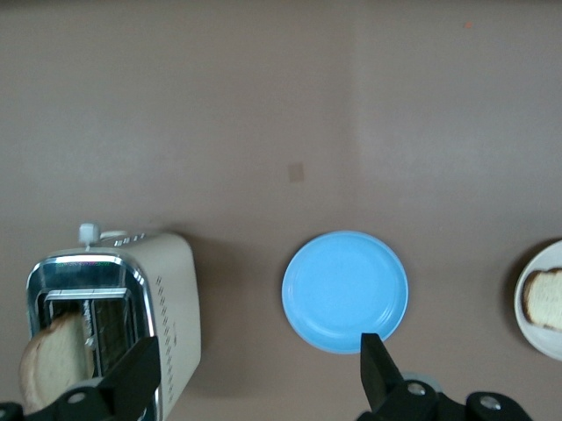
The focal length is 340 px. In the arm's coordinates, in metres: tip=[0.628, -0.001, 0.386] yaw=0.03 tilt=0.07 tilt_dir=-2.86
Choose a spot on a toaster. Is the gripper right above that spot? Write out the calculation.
Toaster: at (129, 282)
Spot straight below the gripper: (294, 226)
Error right in the image ≈ -0.184 m
Error up in the image ≈ -0.037 m
Image right, in the arm's axes = (cos(yaw), sin(yaw)) = (cos(0.03), sin(0.03)) = (1.000, 0.030)
Image up, in the arm's axes = (-sin(yaw), cos(yaw)) = (-0.030, 1.000)
Move = error right × image right + error up × image up = -0.184 × (1.000, 0.030) + (-0.037) × (-0.030, 1.000) = (-0.183, -0.043) m
Goal = tip + move = (0.628, -0.001) + (-0.183, -0.043) = (0.445, -0.044) m
Distance to move = √((-0.183)² + (-0.043)²) = 0.188 m
Lined up (within 0.02 m)? 0.188 ≥ 0.02, so no
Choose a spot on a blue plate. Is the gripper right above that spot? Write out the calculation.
Blue plate: at (344, 291)
Spot straight below the gripper: (294, 226)
Error right in the image ≈ 0.079 m
Error up in the image ≈ -0.106 m
Image right, in the arm's axes = (cos(yaw), sin(yaw)) = (cos(0.03), sin(0.03)) = (1.000, 0.030)
Image up, in the arm's axes = (-sin(yaw), cos(yaw)) = (-0.030, 1.000)
Move = error right × image right + error up × image up = 0.079 × (1.000, 0.030) + (-0.106) × (-0.030, 1.000) = (0.082, -0.104) m
Goal = tip + move = (0.628, -0.001) + (0.082, -0.104) = (0.710, -0.105) m
Distance to move = √(0.082² + (-0.104)²) = 0.132 m
Lined up (within 0.02 m)? 0.132 ≥ 0.02, so no
